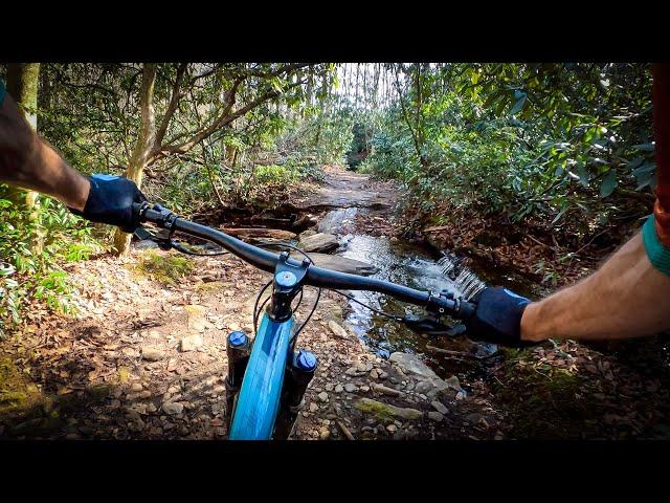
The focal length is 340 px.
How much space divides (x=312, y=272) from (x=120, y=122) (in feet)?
19.9

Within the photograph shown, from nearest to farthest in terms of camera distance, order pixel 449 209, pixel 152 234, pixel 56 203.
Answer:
pixel 152 234 < pixel 56 203 < pixel 449 209

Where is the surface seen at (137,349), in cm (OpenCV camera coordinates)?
(-190, 94, 327)

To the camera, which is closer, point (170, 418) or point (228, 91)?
point (170, 418)

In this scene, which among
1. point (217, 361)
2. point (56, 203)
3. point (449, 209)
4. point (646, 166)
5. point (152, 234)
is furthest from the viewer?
point (449, 209)

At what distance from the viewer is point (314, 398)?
2971 mm

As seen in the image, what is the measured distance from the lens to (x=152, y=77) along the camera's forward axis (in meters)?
4.55

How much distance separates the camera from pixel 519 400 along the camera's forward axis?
3.04m

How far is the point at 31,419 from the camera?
2.37 meters

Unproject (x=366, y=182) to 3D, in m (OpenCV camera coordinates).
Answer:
(1.84, -3.95, 19.56)

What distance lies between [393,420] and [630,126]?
10.3 ft

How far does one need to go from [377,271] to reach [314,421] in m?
4.02

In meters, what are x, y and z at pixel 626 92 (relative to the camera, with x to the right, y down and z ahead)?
(2.78, -1.51, 3.23)

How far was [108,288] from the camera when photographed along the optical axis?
3949mm

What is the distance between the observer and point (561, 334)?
991 mm

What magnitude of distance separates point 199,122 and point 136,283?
3.23 m

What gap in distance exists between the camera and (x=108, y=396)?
270 cm

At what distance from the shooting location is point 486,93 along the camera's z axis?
11.9ft

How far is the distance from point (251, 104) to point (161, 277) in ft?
9.22

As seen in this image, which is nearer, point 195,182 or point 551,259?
point 551,259

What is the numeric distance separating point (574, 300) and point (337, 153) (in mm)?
23303

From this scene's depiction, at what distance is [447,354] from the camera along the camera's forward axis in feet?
13.0

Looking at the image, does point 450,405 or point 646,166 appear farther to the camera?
point 450,405
